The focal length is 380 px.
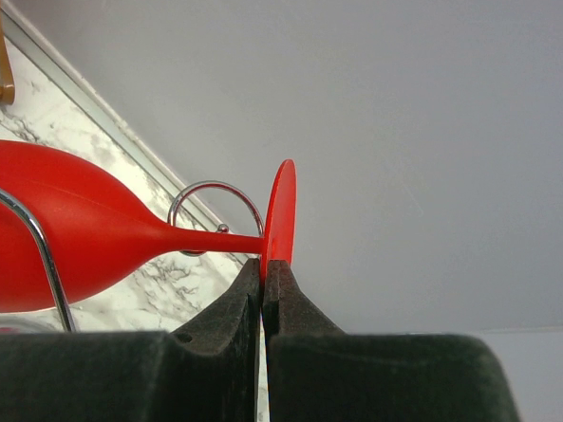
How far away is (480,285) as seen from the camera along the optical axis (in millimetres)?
515

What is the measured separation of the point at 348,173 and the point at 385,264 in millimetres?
171

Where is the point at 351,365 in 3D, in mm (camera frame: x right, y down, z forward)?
(6, 14, 32)

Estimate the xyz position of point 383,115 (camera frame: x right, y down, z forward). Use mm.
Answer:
(107, -101, 396)

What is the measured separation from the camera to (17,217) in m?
0.137

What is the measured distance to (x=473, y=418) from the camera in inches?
1.17

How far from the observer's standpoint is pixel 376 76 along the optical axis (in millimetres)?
371

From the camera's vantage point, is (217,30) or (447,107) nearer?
(447,107)

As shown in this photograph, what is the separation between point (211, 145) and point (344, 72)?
21.6cm

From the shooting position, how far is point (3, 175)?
142mm

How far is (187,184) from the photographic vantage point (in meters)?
0.586

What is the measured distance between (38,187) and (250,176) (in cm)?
39.3

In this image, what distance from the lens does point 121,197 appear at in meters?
0.157

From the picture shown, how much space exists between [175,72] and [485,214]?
1.336 feet

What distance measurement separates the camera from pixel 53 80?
49.1cm

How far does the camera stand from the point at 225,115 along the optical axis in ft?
1.549

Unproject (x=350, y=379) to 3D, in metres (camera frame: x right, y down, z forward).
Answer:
(0.006, 0.015, 0.032)

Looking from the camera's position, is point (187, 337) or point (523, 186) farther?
point (523, 186)

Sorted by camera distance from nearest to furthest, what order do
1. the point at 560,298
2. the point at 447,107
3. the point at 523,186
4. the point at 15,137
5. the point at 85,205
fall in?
the point at 85,205 → the point at 447,107 → the point at 523,186 → the point at 15,137 → the point at 560,298

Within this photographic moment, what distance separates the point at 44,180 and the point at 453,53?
33.4 cm

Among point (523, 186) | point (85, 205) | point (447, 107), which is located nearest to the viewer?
point (85, 205)

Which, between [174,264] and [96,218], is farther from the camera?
[174,264]
